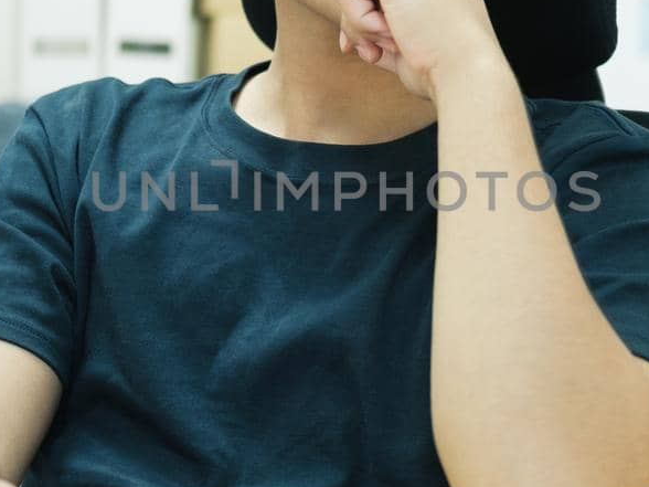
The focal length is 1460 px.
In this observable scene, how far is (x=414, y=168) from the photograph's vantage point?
106cm

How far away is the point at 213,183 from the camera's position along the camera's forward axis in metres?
1.06

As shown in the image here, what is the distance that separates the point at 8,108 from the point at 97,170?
106 cm

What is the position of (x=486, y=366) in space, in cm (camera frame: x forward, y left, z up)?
(81, -9, -7)

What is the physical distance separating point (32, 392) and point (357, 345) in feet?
0.73

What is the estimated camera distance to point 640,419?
2.67ft

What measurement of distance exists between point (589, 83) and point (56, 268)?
435 mm

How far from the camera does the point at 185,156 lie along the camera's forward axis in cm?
108

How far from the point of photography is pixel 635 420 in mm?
811

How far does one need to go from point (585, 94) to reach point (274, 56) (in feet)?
0.82

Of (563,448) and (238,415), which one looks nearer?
(563,448)

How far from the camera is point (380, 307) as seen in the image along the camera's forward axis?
1004mm

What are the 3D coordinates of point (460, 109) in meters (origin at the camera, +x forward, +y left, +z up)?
(0.88, -0.08, 0.08)

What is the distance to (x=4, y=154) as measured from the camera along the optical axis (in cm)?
110

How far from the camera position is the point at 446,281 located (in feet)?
2.74

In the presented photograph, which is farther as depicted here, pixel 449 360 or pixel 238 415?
pixel 238 415

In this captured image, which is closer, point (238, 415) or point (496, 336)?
point (496, 336)

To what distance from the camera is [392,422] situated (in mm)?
987

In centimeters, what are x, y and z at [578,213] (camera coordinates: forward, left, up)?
(101, -18, 2)

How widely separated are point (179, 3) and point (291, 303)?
4.11ft

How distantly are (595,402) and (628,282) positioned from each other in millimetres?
170
